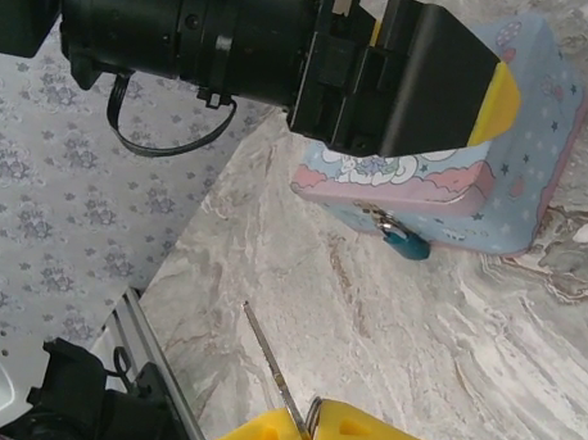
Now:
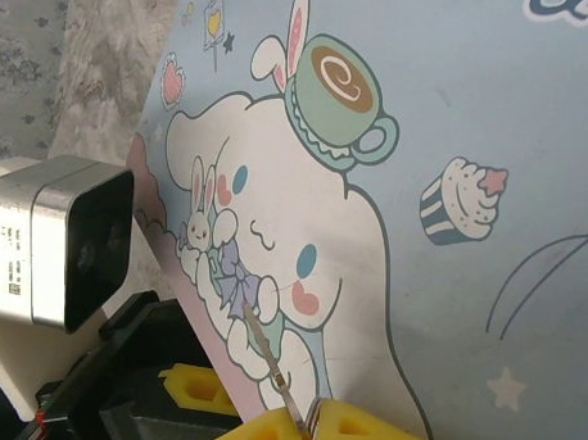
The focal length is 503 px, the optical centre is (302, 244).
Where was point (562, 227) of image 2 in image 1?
out of view
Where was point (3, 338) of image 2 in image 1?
moved
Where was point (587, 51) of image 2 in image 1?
out of view
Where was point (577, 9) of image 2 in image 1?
out of view
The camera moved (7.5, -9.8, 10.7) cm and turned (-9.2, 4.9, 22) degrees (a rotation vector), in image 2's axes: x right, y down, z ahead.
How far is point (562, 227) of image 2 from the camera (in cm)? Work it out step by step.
Same point in image 1: out of view, so can't triangulate
Depth by eye: about 8.0 cm
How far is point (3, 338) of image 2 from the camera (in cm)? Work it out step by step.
Same point in image 1: it moved, so can't triangulate
Depth by eye: about 14.6 cm
